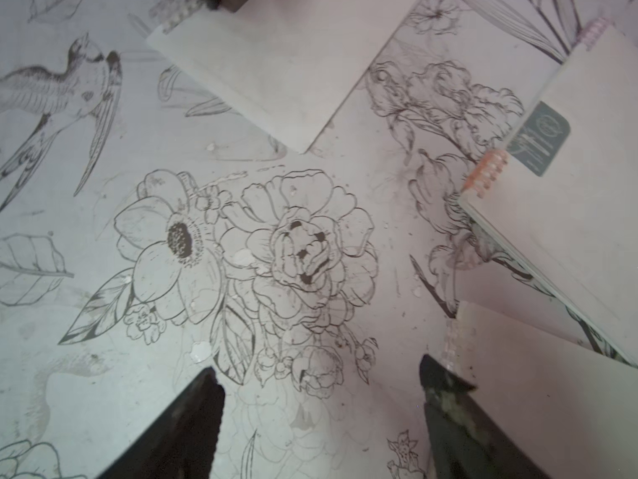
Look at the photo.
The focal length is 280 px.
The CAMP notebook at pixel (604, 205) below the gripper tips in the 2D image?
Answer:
no
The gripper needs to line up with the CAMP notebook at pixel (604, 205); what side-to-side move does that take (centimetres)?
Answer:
22.6 centimetres to the right
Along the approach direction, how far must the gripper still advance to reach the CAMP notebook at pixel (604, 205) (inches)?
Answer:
roughly 5.9 inches
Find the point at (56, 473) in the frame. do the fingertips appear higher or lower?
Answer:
higher
